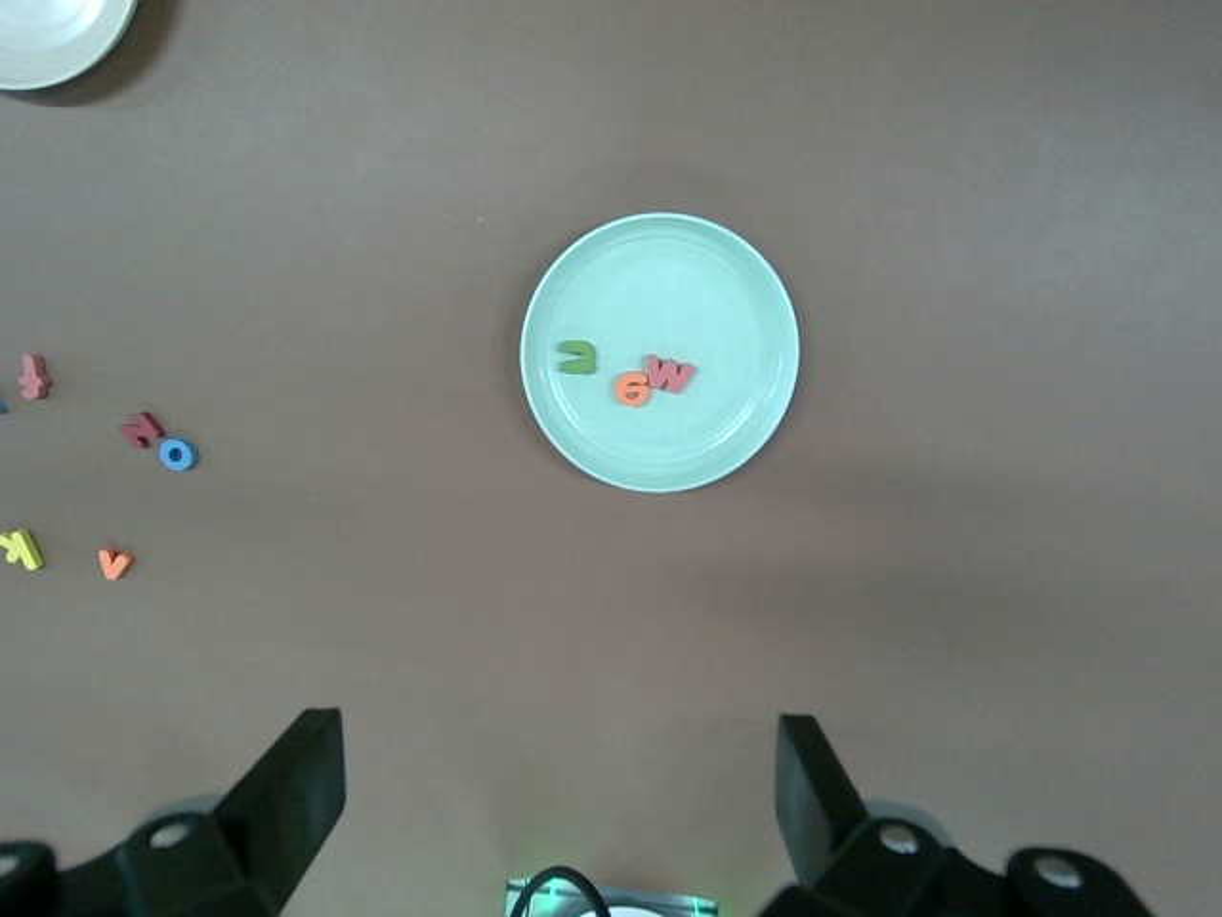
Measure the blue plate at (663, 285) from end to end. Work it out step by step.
Physical size ≈ 19.9 cm
Edges: (660, 214), (660, 491)
Size in pixels = 491 - 214 = 277 px
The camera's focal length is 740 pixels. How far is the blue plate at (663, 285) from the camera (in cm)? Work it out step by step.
Depth = focal length * physical size / size in pixels = 740 * 19.9 / 277 = 53.2 cm
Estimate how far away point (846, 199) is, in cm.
52.2
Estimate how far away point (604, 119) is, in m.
0.51
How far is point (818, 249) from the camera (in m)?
0.53
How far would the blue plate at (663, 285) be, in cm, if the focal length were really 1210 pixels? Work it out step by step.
Depth = focal length * physical size / size in pixels = 1210 * 19.9 / 277 = 86.9 cm
